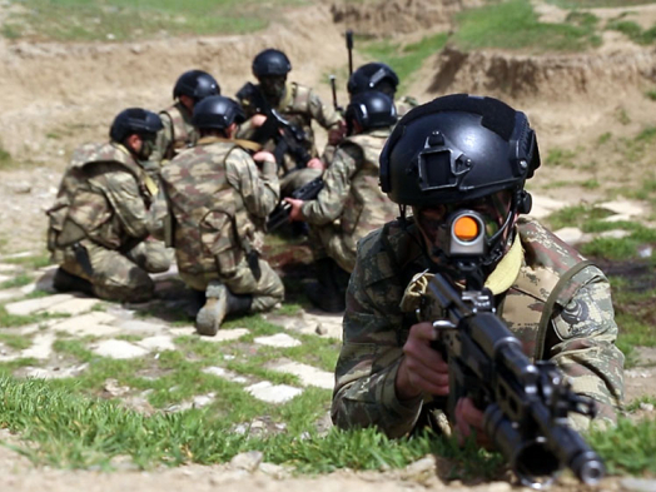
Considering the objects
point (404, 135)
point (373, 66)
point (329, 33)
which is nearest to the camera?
point (404, 135)

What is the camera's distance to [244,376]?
666 centimetres

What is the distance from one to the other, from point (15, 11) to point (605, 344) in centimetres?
1930

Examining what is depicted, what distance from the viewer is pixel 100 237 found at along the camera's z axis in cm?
906

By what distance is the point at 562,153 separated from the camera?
50.3 feet

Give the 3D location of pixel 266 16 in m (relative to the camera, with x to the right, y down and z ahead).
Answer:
(-1.62, -5.99, 22.99)

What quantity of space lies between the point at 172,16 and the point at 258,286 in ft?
48.2

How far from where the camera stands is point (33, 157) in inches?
641

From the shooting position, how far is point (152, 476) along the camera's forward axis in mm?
2800

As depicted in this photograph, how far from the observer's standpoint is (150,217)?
29.7 feet

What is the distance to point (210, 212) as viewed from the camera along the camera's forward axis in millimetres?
8081

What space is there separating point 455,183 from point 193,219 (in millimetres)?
5259

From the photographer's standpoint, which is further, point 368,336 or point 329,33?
point 329,33

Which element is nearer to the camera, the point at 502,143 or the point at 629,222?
the point at 502,143

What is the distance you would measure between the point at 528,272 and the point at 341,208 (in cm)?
481

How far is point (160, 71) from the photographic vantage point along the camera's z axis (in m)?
19.6

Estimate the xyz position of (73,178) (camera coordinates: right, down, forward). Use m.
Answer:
(-2.63, -0.70, 8.98)

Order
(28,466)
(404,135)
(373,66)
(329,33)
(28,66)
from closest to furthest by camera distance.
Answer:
(28,466), (404,135), (373,66), (28,66), (329,33)

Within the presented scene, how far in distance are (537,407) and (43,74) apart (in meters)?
18.2

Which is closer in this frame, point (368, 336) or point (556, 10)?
point (368, 336)

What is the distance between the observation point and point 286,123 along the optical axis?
1074 centimetres

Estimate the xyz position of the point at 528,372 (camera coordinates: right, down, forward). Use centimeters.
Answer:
(48, 31, 216)

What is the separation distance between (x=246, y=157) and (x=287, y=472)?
5469 millimetres
